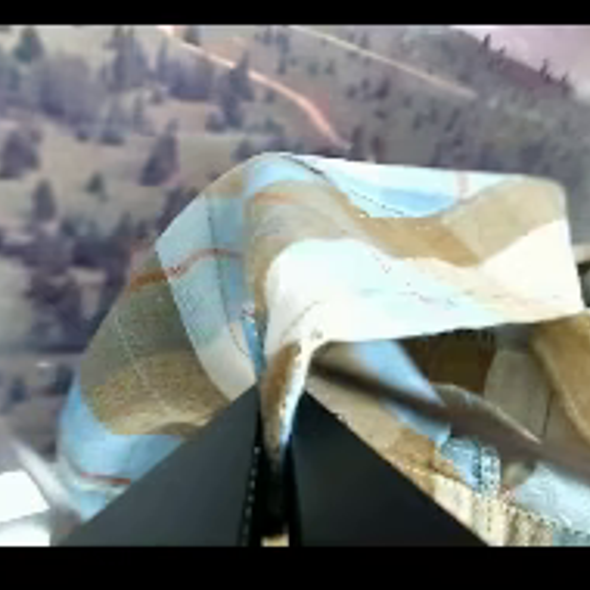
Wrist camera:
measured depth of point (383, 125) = 36.0 centimeters
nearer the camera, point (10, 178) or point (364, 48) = point (10, 178)
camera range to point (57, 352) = 28.0 centimeters
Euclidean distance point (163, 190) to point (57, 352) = 7.4 centimeters
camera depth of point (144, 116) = 27.7 centimeters
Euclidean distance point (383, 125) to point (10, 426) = 21.5 centimeters
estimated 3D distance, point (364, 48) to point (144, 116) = 11.7 centimeters
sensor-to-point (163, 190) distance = 29.0 centimeters
